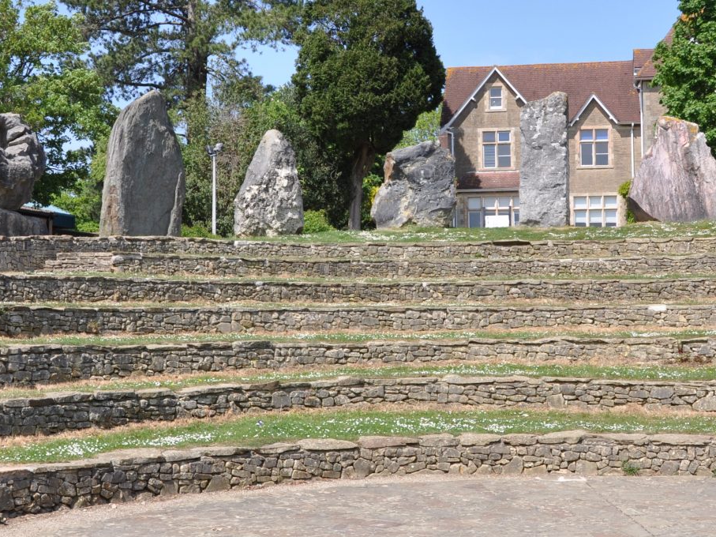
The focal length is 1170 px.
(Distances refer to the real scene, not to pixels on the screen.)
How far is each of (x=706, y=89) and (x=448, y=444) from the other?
25345 mm

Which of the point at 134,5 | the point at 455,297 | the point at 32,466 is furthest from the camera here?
the point at 134,5

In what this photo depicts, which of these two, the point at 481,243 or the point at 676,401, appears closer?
the point at 676,401

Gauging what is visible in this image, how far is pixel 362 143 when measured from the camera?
46.3 m

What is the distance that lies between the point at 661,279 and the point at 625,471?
30.2ft

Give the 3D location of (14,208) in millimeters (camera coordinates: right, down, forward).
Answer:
(-8175, -1438, 28012)

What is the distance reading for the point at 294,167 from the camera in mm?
32435

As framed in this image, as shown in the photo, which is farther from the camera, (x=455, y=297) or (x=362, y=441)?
(x=455, y=297)

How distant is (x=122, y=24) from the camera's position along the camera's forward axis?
52690mm

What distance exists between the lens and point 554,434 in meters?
16.8

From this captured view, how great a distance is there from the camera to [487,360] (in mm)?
21374

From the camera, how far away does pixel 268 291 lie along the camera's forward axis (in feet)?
80.0

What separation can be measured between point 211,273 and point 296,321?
3.62m

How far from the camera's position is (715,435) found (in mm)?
16709

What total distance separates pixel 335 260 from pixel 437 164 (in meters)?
8.76

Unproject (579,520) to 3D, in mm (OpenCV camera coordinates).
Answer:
(2539, 2888, 13418)

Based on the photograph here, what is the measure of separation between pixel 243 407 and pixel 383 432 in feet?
8.03

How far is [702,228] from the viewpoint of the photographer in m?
30.1

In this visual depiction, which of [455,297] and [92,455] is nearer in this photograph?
[92,455]

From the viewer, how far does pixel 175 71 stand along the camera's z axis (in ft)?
175

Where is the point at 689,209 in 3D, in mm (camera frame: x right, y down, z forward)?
(9164, -1625, 32245)

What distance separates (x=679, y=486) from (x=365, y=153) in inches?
1283

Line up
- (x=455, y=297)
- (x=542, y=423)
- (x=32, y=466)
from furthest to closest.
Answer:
(x=455, y=297) → (x=542, y=423) → (x=32, y=466)
